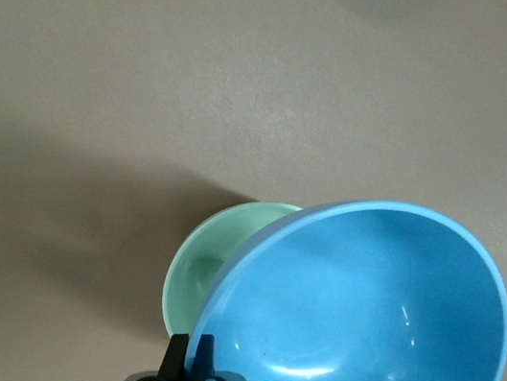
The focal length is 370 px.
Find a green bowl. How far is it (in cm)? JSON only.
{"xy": [221, 234], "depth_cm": 25.3}
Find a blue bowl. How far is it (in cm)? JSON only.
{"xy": [368, 306], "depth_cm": 17.9}
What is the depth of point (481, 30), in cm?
28.8
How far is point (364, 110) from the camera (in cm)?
28.8
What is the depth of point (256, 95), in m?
0.272
